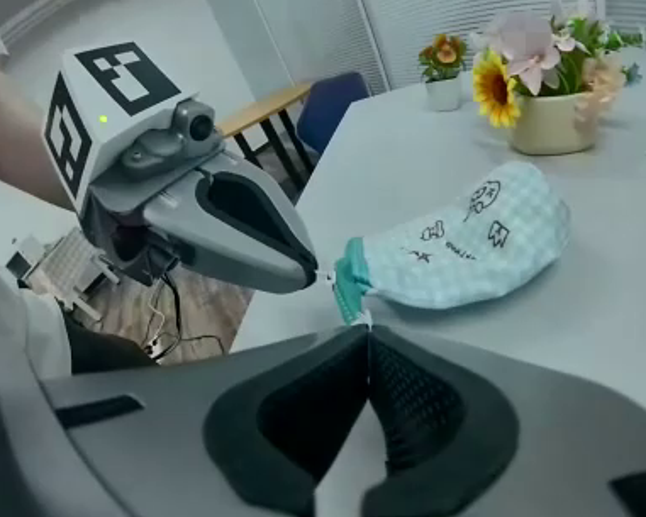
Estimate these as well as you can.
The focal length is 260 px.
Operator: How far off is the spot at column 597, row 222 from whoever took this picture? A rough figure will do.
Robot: About 16 cm.
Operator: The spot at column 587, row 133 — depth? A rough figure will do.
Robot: About 19 cm.
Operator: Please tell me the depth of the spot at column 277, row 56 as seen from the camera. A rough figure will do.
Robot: About 188 cm.
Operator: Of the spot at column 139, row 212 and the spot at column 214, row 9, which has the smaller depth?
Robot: The spot at column 139, row 212.
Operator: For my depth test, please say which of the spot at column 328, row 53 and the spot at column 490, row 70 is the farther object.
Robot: The spot at column 328, row 53.
